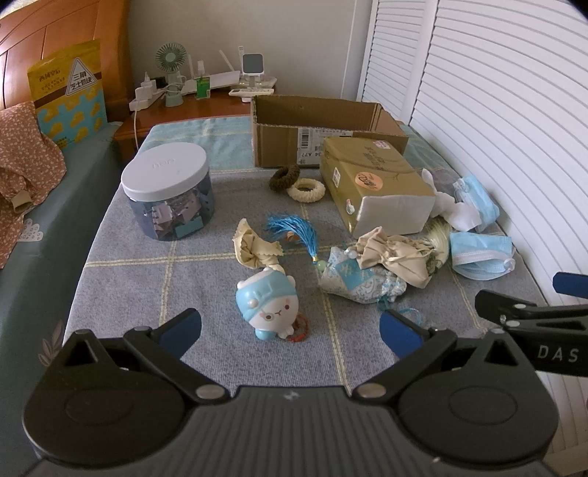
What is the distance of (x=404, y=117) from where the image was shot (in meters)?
0.599

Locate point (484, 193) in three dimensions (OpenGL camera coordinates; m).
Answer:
(0.275, 0.075, -0.311)

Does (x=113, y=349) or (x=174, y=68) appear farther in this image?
(x=174, y=68)

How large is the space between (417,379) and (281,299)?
137 millimetres

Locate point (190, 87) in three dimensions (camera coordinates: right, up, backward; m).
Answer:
(-0.344, 0.551, -0.783)

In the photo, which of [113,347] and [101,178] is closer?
[113,347]

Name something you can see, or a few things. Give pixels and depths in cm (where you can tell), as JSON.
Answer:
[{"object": "blanket", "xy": [147, 279], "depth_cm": 24.3}, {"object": "cardboard box", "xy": [316, 125]}]

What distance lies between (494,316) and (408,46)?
75.4 cm

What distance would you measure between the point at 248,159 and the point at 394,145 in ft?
0.710

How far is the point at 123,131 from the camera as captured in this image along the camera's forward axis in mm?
601

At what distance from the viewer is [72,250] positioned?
1.560 feet

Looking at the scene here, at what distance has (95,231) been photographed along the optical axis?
0.573 m

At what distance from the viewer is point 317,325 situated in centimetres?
22.5

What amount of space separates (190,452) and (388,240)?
0.234 meters

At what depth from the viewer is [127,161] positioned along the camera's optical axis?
66.2 cm

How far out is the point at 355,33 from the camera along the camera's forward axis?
30.30 inches

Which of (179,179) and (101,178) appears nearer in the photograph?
(179,179)

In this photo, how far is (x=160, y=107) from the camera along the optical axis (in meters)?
0.702
